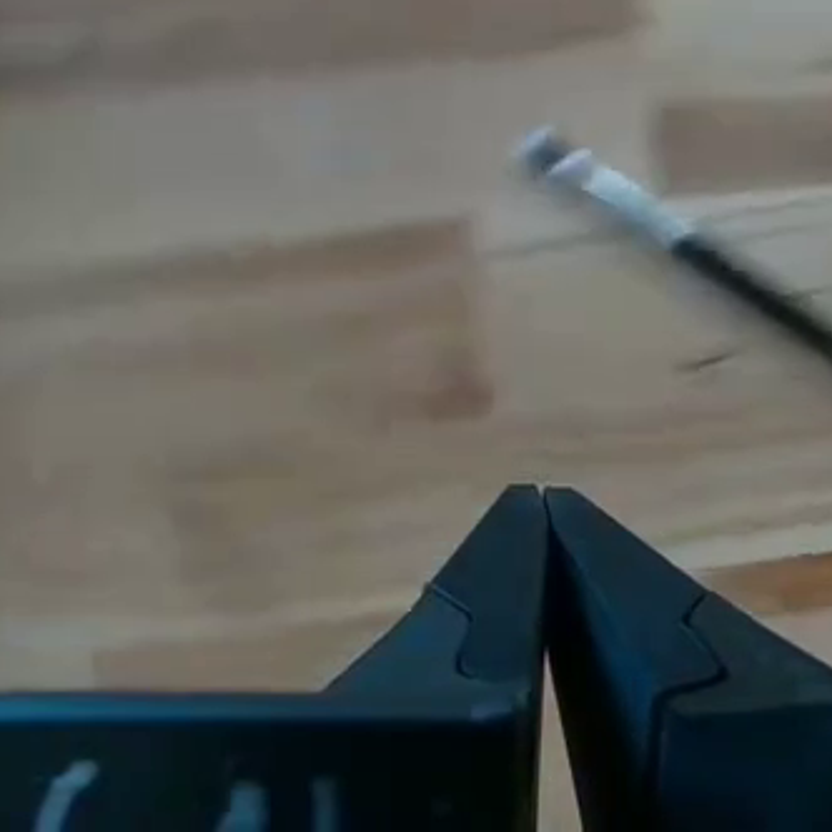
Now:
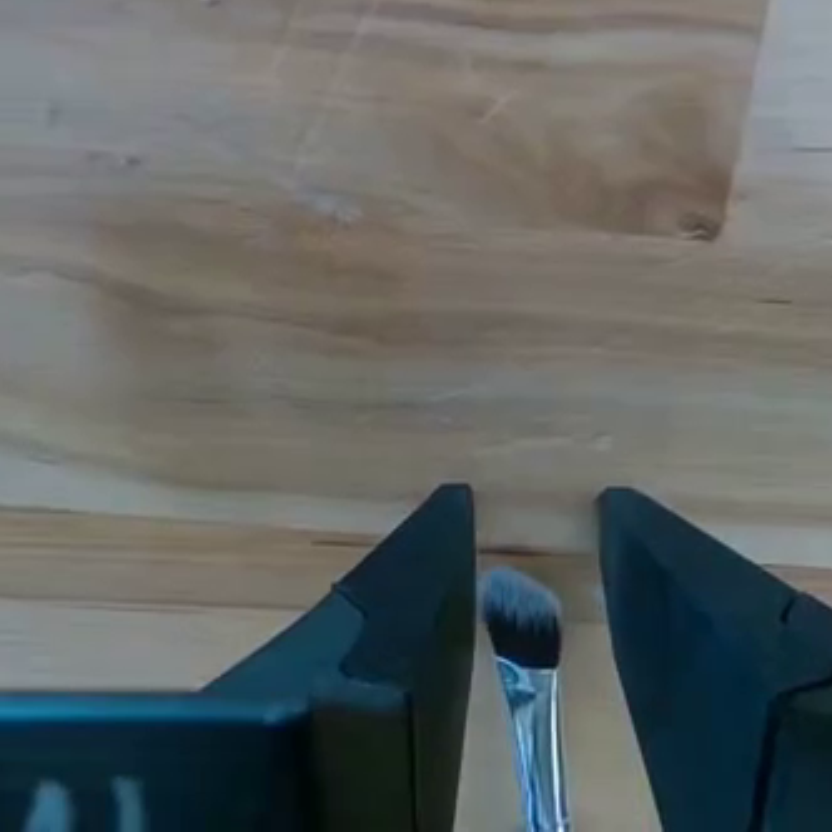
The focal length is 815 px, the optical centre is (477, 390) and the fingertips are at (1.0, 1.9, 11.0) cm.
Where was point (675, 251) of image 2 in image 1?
[475, 421]
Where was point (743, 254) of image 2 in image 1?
[510, 415]
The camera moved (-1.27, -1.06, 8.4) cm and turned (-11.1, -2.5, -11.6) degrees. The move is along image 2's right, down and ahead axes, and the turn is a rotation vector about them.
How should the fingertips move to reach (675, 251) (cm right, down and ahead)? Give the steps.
Same point in image 1: (475, 421)
Lens distortion: small
With the camera's turn undone = (475, 421) rotated by (11.1, 2.5, 11.6) degrees = (520, 266)
Shift in x = 520 - 675 = -155 px
Pixels from centre = 520 - 477 = 43 px
Depth = (focal length · move right - pixels from centre · move ahead) / shift = (815 · (-1.27) - 43 · 8.4) / (-155) = (-1035.05 - 361.2) / (-155) = -1396.25 / (-155) = 9.0 cm
Right of the camera = (x - centre x) · depth / focal length = (675 - 477) · 9.0 / 815 = 2.2 cm
Down from the camera = (y - centre y) · depth / focal length = (251 - 390) · 9.0 / 815 = -1.5 cm
Offset = (right, down, depth) - fingertips = (2.2, -1.5, 9.0) - (1.0, 1.9, 11.0) = (1.2, -3.4, -2.0) cm
Is that point where the fingertips would close? no
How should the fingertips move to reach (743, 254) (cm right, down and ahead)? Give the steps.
Same point in image 1: (510, 415)
Lens distortion: small
With the camera's turn undone = (510, 415) rotated by (11.1, 2.5, 11.6) degrees = (557, 267)
Shift in x = 557 - 743 = -186 px
Pixels from centre = 557 - 477 = 80 px
Depth = (focal length · move right - pixels from centre · move ahead) / shift = (815 · (-1.27) - 80 · 8.4) / (-186) = (-1035.05 - 672) / (-186) = -1707.05 / (-186) = 9.2 cm
Right of the camera = (x - centre x) · depth / focal length = (743 - 477) · 9.2 / 815 = 3.0 cm
Down from the camera = (y - centre y) · depth / focal length = (254 - 390) · 9.2 / 815 = -1.5 cm
Offset = (right, down, depth) - fingertips = (3.0, -1.5, 9.2) - (1.0, 1.9, 11.0) = (2.0, -3.4, -1.8) cm
Is that point where the fingertips would close? no
